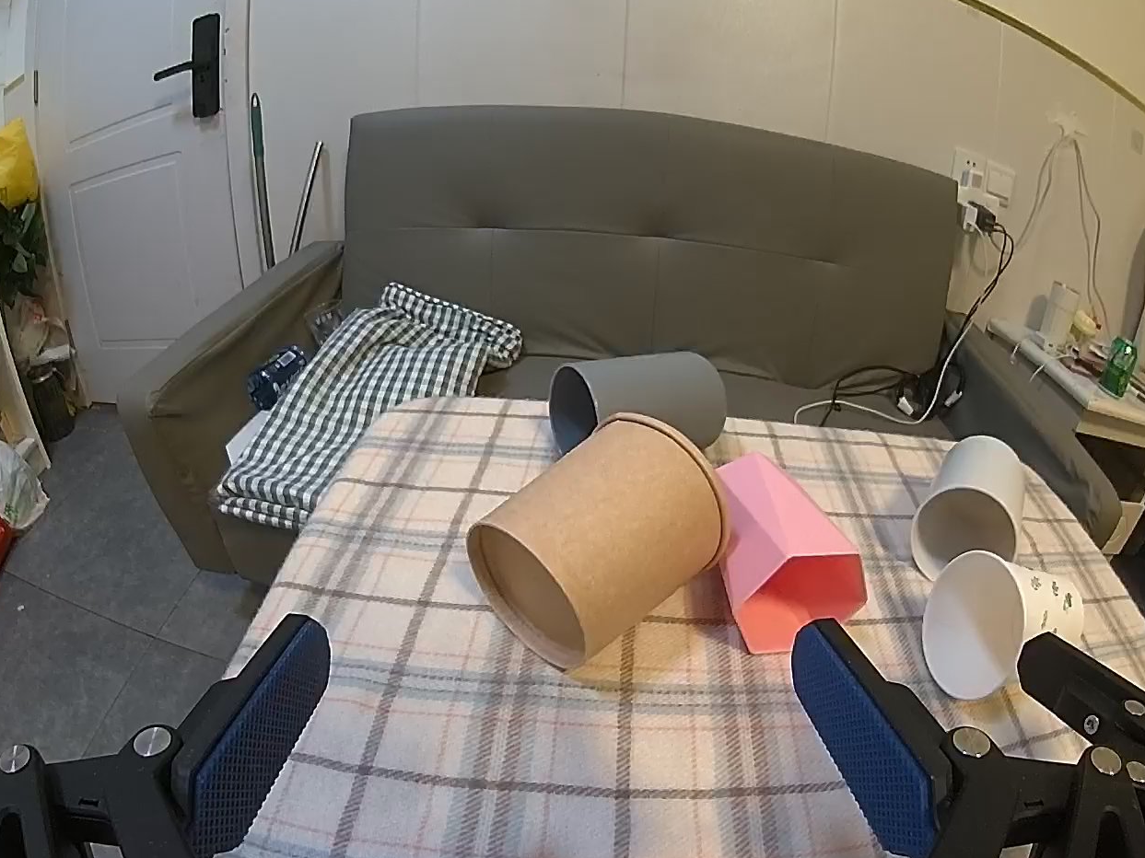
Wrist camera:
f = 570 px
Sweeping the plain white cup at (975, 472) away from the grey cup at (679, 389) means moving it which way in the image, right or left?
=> Right.
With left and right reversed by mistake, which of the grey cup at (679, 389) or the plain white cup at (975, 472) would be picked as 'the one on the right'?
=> The grey cup.
